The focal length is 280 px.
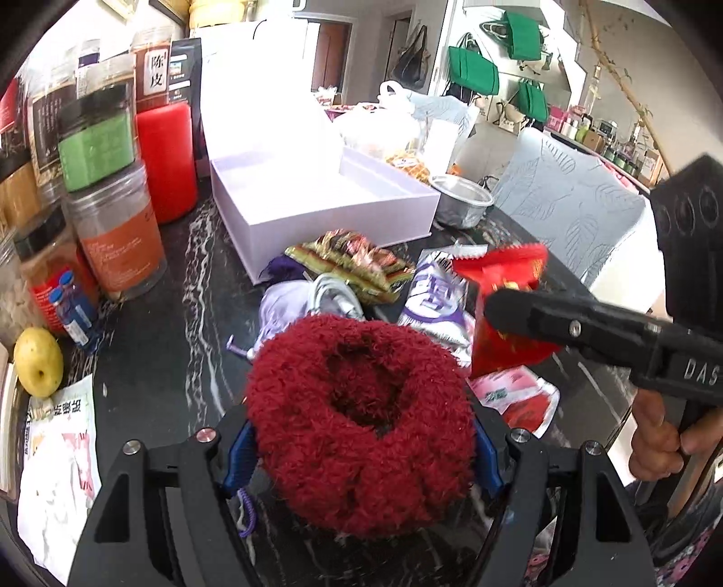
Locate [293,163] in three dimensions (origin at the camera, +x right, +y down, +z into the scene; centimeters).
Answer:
(-10.4, -22.4, 38.6)

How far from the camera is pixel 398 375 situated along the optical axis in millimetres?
105

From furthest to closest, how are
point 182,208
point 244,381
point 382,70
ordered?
point 382,70
point 182,208
point 244,381

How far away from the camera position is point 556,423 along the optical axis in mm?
168

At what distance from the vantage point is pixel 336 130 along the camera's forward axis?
41.5cm

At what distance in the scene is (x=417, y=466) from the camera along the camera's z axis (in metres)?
0.07

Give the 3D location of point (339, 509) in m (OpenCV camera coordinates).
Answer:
(-0.006, 0.055, 0.060)

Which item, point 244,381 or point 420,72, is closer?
point 244,381

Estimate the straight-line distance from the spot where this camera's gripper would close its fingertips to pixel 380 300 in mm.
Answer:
75

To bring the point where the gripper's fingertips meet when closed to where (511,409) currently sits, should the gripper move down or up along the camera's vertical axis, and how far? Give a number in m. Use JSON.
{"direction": "down", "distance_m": 0.038}

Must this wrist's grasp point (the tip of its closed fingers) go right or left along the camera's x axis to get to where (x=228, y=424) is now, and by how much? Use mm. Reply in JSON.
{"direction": "left", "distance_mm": 43}

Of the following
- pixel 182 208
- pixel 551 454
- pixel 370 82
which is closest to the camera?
pixel 551 454

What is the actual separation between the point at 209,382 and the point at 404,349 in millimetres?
133

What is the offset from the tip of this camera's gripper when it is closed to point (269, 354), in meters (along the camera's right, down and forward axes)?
(-0.032, -0.017, -0.036)

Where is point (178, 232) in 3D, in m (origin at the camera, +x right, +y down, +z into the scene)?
(-0.220, -0.089, 0.276)

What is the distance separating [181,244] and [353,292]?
0.21m

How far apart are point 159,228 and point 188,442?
12.84 inches

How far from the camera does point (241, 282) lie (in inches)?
9.11

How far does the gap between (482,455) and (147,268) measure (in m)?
0.27

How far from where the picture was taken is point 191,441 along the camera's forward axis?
68 mm

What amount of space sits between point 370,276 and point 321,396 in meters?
0.12

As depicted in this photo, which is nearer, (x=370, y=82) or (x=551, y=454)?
(x=551, y=454)

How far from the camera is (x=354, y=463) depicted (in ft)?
0.22

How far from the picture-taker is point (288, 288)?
188 mm

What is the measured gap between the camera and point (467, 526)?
115 millimetres

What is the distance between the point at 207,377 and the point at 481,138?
2.59m

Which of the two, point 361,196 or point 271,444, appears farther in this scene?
point 361,196
